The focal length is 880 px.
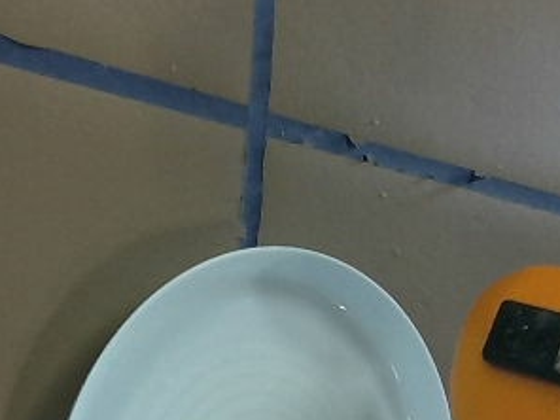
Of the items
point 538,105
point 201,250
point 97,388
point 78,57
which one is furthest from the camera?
point 538,105

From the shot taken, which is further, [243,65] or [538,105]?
[538,105]

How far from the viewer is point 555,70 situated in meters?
0.481

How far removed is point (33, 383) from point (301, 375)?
0.372ft

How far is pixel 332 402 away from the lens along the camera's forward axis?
36.3cm

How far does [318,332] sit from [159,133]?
10.4 cm

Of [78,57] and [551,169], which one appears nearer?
[78,57]

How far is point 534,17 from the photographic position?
1.556ft

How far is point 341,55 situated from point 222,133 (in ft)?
0.243

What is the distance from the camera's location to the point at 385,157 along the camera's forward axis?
400mm

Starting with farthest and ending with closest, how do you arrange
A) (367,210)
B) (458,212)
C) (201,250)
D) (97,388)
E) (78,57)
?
(458,212)
(367,210)
(201,250)
(78,57)
(97,388)

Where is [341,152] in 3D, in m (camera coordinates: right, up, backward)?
(0.026, 0.024, -0.384)

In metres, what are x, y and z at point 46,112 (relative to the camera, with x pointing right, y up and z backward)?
(-0.080, 0.033, -0.303)

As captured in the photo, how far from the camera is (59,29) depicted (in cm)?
31.0

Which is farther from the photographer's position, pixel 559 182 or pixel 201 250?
pixel 559 182

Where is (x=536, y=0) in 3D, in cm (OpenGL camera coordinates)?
(13.3, 10.8, -47.6)

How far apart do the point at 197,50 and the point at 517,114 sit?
19.1cm

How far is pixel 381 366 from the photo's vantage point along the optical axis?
37.7 centimetres

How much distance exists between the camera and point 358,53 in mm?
396

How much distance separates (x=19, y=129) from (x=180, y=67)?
0.070 metres

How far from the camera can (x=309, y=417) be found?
1.168 feet

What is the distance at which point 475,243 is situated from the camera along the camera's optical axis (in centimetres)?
43.2

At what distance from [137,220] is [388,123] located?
13.7 cm
